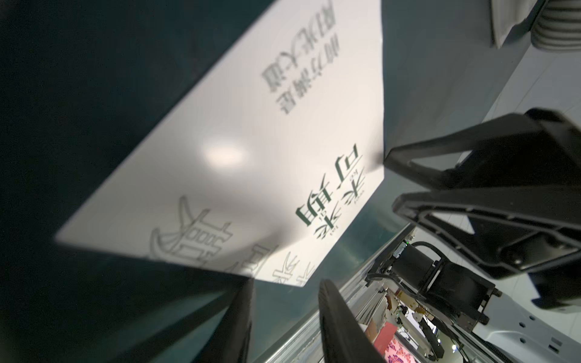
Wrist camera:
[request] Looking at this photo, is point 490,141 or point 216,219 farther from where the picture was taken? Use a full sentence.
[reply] Checking point 490,141 against point 216,219, the farther from the camera turns out to be point 490,141.
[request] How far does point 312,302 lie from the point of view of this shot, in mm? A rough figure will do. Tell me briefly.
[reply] The estimated depth of point 312,302 from the camera is 198mm.
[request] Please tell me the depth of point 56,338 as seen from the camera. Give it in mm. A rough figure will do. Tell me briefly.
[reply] The camera is separated from point 56,338 by 51mm.
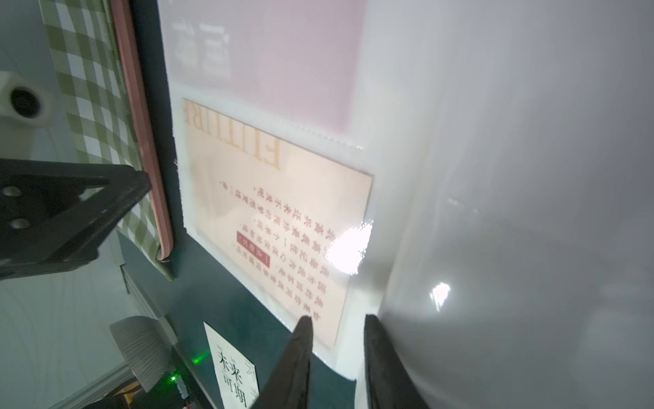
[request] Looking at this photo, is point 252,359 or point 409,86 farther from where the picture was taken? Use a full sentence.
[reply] Checking point 252,359 against point 409,86, the farther from the camera turns out to be point 252,359.
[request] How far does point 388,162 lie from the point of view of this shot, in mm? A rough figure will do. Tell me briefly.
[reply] The estimated depth of point 388,162 from the camera is 83mm.
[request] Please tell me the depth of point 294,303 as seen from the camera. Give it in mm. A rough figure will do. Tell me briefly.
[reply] The camera is separated from point 294,303 by 144mm.
